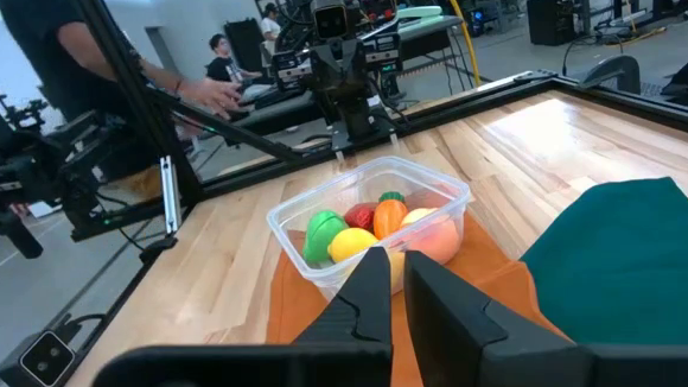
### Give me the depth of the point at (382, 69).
Roughly 55.7 cm

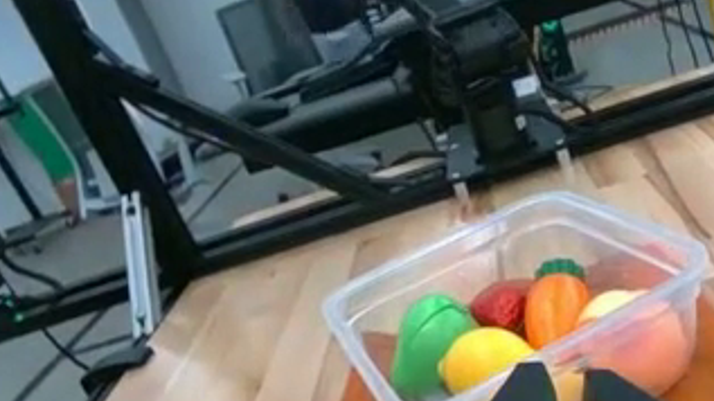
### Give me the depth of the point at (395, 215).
Roughly 76.0 cm

